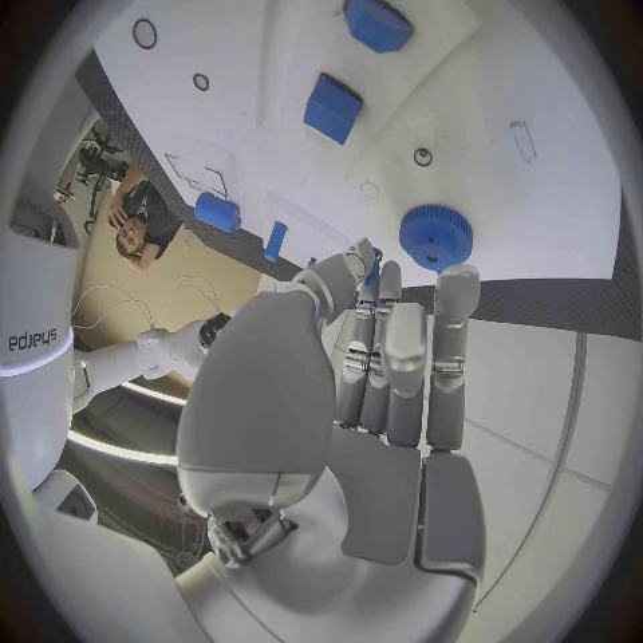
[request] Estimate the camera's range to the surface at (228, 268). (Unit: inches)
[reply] 82.9 inches
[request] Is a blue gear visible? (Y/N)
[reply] Y
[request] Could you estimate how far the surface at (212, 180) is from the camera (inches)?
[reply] 5.4 inches
